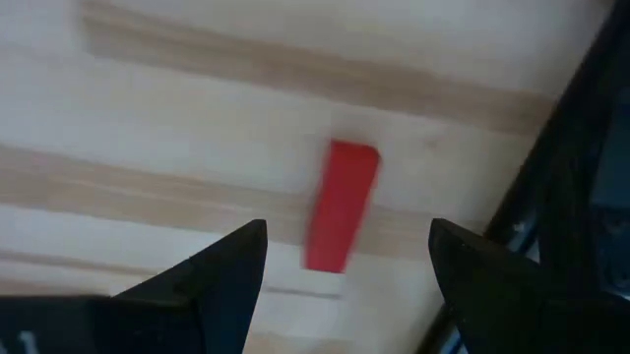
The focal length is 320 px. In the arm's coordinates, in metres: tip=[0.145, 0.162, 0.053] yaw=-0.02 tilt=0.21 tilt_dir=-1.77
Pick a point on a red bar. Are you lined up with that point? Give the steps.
Red bar: at (342, 206)
Where the gripper would land: (345, 154)
Gap right in the image ≈ 0.000 m
Gap up in the image ≈ -0.029 m
Image right, in the arm's axes = (cos(yaw), sin(yaw)) = (cos(-0.02), sin(-0.02)) = (1.000, -0.020)
Image up, in the arm's axes = (-sin(yaw), cos(yaw)) = (0.020, 1.000)
Move = gap right · image right + gap up · image up = 0.000 · (1.000, -0.020) + (-0.029) · (0.020, 1.000) = (-0.001, -0.029) m
New position = tip + move = (0.145, 0.162) + (-0.001, -0.029) = (0.144, 0.133) m
Distance to move = √((-0.001)² + (-0.029)²) = 0.029 m
Lined up (within 0.02 m)? 0.029 ≥ 0.02, so no
